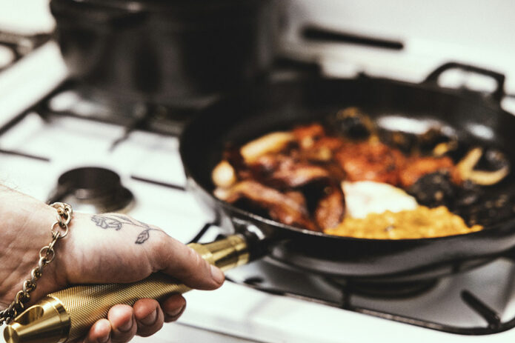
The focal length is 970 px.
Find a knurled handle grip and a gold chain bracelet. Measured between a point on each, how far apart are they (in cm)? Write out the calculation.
Knurled handle grip: at (101, 297), depth ~ 55.5 cm
Gold chain bracelet: at (36, 271), depth ~ 55.9 cm
Difference in the image plane ~ 4.1 cm
Depth difference = 55.9 - 55.5 = 0.4 cm
Distance = sqrt(difference in the image plane**2 + depth difference**2) = sqrt(4.1**2 + 0.4**2) = 4.1 cm
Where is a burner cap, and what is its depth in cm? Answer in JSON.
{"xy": [92, 191], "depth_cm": 70.8}
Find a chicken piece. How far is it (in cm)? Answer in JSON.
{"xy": [270, 202], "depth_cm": 69.7}
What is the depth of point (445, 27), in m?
0.898
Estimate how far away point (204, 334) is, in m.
0.633
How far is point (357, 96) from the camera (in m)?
0.850
